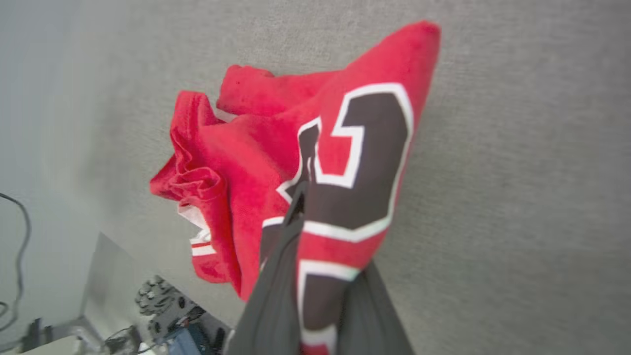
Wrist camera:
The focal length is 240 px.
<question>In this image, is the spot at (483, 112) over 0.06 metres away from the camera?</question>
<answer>yes</answer>
